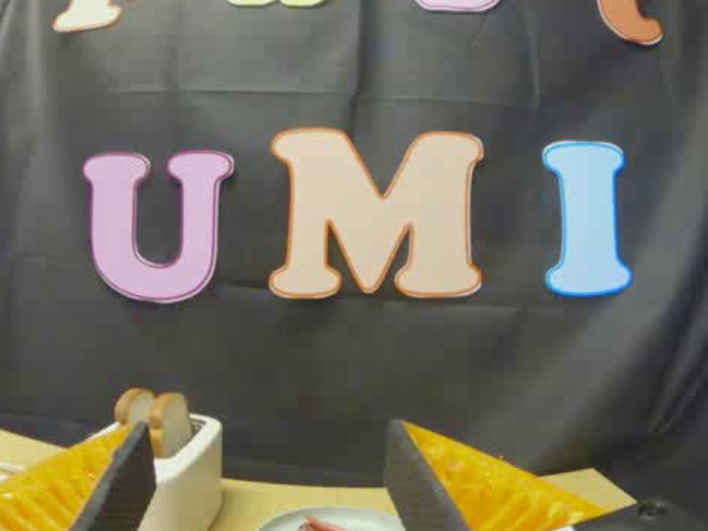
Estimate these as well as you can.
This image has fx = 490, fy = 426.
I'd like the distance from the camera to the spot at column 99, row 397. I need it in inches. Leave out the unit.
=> 30.4
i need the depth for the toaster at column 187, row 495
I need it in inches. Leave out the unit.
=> 18.0
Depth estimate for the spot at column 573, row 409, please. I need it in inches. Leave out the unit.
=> 28.6
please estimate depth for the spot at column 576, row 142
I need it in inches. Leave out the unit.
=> 29.5
